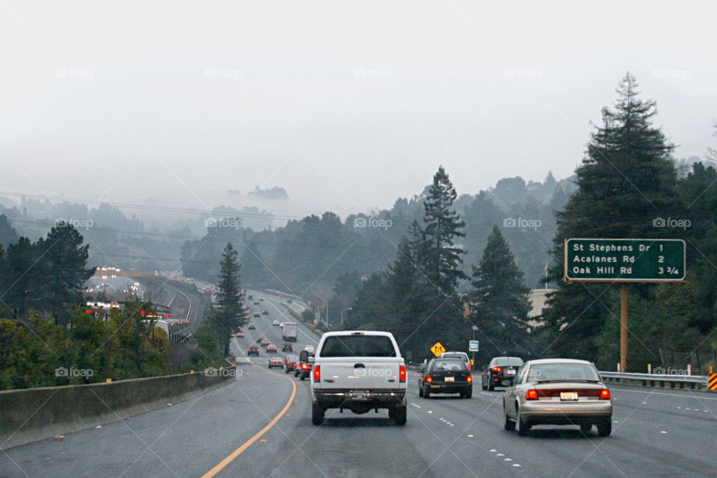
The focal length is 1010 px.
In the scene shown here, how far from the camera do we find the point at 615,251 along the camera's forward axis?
54.6 meters

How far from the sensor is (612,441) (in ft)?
58.0

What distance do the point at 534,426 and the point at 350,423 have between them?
4.17 metres

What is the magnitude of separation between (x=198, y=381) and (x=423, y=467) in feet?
102

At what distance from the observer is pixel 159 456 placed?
49.2 ft

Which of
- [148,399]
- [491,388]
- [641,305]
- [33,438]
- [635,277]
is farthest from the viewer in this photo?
[641,305]

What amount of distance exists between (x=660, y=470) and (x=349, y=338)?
33.6 ft

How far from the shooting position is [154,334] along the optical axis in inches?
3049

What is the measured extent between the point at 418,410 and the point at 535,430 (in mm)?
8052

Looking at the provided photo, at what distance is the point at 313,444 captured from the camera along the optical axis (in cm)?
1703

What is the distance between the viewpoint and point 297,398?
3731cm

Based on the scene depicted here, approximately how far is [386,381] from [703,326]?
54144mm

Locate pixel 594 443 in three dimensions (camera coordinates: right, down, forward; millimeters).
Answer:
(4057, 3517, 17312)

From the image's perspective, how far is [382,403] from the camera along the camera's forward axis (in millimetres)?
21578

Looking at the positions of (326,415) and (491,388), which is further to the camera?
(491,388)

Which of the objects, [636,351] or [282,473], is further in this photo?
[636,351]

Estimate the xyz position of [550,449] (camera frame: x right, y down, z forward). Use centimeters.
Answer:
(310, 339, 1623)

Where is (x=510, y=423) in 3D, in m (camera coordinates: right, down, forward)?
(3.04, 3.68, 20.12)

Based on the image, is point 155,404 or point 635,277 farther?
point 635,277

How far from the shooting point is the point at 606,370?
72.7m

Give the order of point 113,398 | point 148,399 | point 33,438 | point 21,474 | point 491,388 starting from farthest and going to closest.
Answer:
point 491,388
point 148,399
point 113,398
point 33,438
point 21,474

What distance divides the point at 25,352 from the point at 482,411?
28.2 m

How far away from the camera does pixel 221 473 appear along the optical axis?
1267 cm
